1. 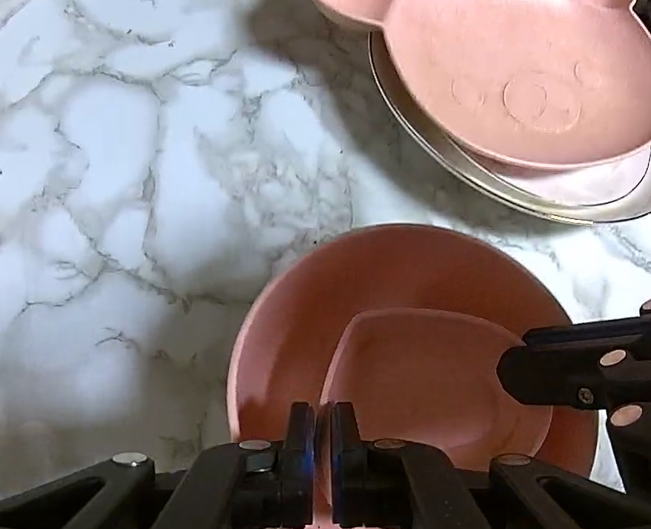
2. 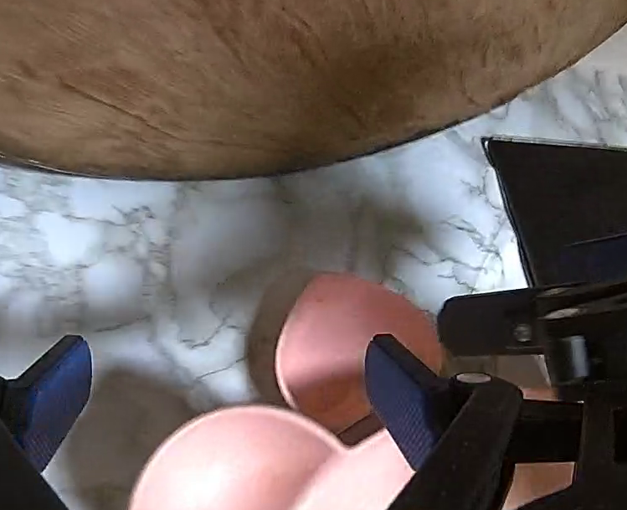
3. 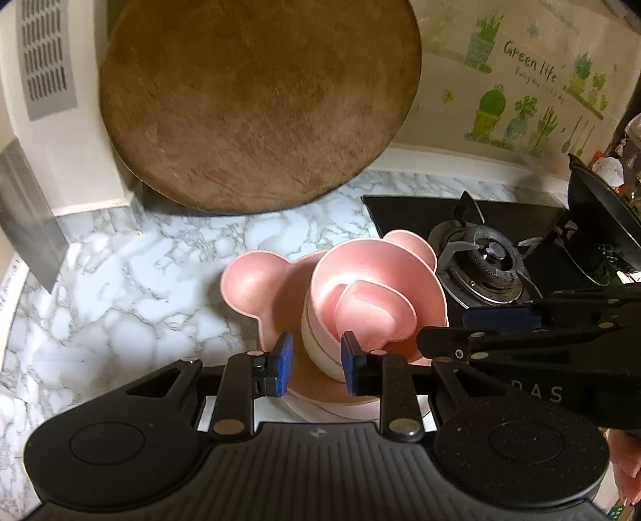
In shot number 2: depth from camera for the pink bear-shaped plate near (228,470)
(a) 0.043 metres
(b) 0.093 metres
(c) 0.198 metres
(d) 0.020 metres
(c)
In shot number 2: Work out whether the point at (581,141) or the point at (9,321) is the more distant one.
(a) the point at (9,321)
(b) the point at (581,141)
(b)
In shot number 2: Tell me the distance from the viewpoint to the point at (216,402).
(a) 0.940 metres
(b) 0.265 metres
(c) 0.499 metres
(b)
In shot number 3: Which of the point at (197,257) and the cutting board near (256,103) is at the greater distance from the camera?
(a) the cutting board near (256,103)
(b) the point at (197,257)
(b)
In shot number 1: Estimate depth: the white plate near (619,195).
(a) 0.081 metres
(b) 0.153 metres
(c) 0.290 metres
(c)
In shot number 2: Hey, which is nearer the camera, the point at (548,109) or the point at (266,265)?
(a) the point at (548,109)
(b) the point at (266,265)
(b)
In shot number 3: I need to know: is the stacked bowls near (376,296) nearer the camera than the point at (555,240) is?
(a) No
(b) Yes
(b)
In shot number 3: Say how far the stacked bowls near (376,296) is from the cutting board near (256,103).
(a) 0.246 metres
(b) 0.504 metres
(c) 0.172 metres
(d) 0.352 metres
(a)
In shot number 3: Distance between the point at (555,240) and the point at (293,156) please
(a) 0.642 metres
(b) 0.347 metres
(a)
